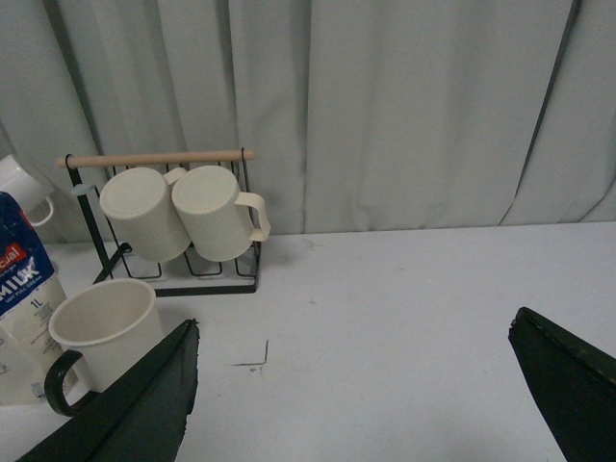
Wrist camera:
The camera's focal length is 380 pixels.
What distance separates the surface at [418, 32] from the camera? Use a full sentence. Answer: Measured from the camera, the surface at [418, 32] is 45.5 cm away.
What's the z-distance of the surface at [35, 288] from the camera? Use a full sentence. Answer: The z-distance from the camera to the surface at [35, 288] is 34.3 cm.
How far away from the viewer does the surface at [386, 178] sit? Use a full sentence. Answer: The surface at [386, 178] appears at a camera distance of 57.1 cm.
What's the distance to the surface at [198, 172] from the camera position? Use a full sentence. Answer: The surface at [198, 172] appears at a camera distance of 43.7 cm.
